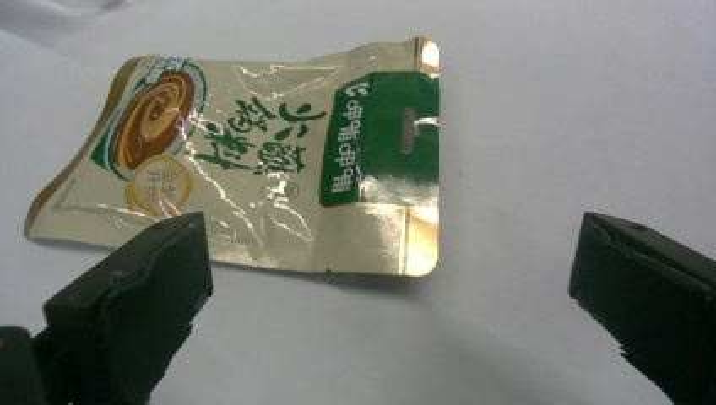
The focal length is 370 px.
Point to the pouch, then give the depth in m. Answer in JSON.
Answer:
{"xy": [271, 159], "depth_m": 0.173}

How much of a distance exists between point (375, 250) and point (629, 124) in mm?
160

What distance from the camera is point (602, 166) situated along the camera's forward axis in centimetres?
18.0

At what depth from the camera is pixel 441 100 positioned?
0.206 metres

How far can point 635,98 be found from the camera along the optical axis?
0.201 m

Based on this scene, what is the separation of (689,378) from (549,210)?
0.115 metres

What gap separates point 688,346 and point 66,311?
0.099 metres

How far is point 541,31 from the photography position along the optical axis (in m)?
0.234

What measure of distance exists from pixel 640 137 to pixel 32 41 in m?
0.379

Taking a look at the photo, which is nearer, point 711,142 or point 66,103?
point 711,142

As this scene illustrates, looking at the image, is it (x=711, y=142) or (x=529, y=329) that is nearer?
(x=529, y=329)

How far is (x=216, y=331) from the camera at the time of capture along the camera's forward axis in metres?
0.143

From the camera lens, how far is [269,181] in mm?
167

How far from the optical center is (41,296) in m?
0.151

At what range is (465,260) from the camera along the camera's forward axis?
157mm

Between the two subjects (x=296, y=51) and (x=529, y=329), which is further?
(x=296, y=51)

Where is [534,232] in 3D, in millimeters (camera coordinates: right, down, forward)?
(79, 13, 163)

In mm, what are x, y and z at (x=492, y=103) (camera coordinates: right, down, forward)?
(75, -55, 203)
